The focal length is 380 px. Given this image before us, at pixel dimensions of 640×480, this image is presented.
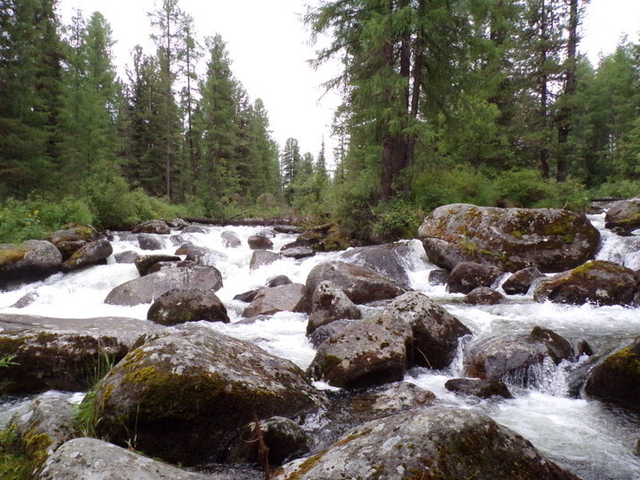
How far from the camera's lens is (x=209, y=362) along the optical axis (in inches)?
139

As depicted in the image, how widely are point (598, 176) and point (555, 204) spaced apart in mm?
24474

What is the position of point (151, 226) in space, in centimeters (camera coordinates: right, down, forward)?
(-863, -71, 1929)

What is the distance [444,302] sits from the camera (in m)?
9.27

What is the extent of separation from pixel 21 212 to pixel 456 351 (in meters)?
15.8

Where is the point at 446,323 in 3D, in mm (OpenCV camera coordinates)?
(2090, 1378, 6308)

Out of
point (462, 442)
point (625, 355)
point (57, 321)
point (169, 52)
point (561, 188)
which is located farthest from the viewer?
point (169, 52)

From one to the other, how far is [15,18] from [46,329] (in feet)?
67.5

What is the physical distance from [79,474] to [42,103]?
24235 mm

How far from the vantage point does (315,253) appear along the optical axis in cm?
1487

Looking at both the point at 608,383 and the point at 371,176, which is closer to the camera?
the point at 608,383

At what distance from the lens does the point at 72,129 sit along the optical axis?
22444 mm

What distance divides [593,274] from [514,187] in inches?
318

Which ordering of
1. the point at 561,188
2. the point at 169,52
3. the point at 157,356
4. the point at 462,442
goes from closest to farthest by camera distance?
the point at 462,442 → the point at 157,356 → the point at 561,188 → the point at 169,52

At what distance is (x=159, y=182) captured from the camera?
35348mm

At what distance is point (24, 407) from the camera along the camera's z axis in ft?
14.0

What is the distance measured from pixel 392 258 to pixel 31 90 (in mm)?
19528

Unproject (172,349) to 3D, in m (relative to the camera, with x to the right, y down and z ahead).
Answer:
(-1.39, 1.02, 3.53)

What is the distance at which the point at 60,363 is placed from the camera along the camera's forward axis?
4.71 metres

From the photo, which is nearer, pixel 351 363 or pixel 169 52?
pixel 351 363

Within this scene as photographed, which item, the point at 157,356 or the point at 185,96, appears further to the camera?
the point at 185,96

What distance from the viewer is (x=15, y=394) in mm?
4572

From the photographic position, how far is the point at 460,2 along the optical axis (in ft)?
46.2
